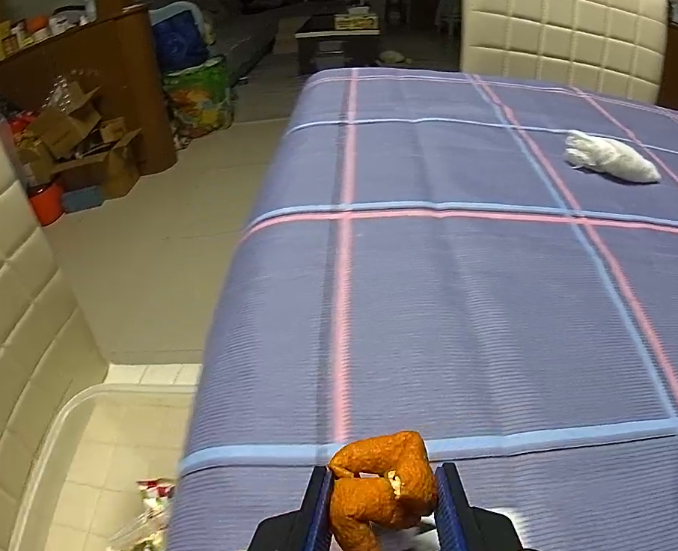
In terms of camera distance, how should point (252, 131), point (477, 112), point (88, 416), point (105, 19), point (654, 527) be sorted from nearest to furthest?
point (654, 527) < point (88, 416) < point (477, 112) < point (105, 19) < point (252, 131)

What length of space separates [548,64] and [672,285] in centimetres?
64.4

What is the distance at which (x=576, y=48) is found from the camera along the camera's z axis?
68.7 centimetres

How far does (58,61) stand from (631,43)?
2.300 meters

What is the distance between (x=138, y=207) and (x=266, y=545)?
2112mm

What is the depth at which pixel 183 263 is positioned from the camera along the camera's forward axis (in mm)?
1584

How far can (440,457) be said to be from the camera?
6.23 inches

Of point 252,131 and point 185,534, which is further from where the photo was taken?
point 252,131

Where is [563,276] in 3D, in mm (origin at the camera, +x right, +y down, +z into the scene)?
(124, -3, 236)

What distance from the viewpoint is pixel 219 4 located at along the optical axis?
439.1 centimetres

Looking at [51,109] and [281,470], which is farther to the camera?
[51,109]

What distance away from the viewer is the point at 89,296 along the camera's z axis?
4.917 feet

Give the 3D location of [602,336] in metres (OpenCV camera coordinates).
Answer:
(0.131, 0.026, 0.201)

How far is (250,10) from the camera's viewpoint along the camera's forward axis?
4.811 m

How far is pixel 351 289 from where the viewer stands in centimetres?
23.5

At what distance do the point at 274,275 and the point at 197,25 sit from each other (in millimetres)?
2736

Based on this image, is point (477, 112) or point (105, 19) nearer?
point (477, 112)

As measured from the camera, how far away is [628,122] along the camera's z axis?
468 millimetres

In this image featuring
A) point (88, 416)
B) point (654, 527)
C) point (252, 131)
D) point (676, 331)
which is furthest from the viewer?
point (252, 131)

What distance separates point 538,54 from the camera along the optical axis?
0.704m

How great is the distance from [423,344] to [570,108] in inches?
17.14

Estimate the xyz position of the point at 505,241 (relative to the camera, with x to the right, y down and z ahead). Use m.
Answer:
(0.098, -0.023, 0.263)

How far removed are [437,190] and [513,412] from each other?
182 mm
